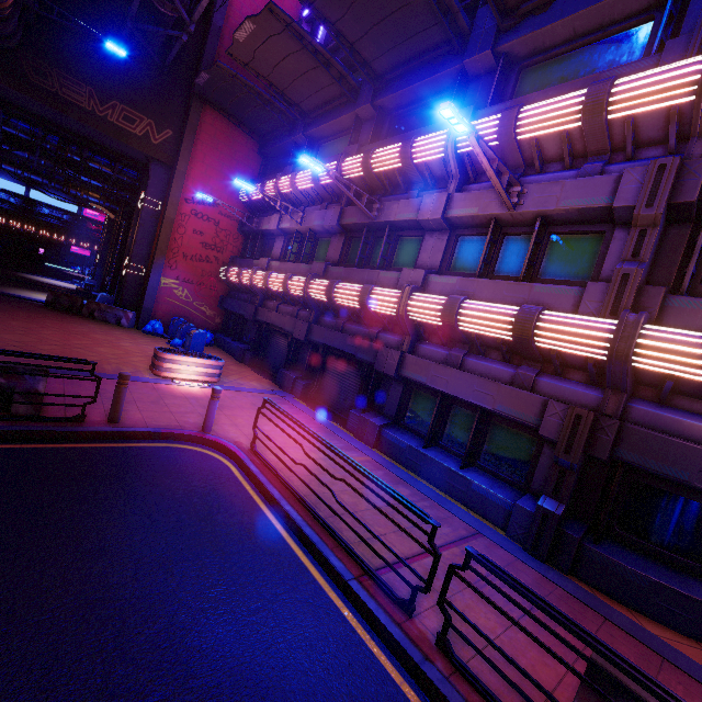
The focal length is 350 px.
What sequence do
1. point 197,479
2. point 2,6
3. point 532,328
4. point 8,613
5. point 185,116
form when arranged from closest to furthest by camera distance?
point 8,613 → point 197,479 → point 532,328 → point 2,6 → point 185,116

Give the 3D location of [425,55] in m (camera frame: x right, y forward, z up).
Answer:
(2.39, 11.34, 9.55)

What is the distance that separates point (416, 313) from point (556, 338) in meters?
3.60

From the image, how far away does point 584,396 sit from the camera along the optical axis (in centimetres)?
705

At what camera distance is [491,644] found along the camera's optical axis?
3.66 meters

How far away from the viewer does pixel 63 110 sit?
54.4 ft

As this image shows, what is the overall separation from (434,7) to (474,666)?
1410 cm

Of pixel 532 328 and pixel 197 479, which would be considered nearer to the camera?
pixel 197 479

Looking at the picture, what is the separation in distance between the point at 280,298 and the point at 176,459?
1098 centimetres

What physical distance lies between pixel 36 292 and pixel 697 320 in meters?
30.1

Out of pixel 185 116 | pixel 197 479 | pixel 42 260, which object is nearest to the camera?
pixel 197 479

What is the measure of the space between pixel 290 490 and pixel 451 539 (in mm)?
3151

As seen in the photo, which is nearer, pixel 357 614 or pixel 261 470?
pixel 357 614

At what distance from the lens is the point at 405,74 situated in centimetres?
1232

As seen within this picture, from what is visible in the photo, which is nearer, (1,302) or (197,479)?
(197,479)

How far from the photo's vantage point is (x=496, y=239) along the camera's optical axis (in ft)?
30.3

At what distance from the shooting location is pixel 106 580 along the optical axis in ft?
12.9

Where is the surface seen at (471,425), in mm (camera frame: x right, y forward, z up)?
(3133, 9156, -1931)

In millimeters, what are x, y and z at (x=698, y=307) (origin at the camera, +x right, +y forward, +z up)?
(5815, 5879, 726)

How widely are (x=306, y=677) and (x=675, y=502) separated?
693 cm

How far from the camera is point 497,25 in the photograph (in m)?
9.62

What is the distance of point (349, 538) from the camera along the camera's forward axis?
5.70 m

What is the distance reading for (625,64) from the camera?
724 centimetres
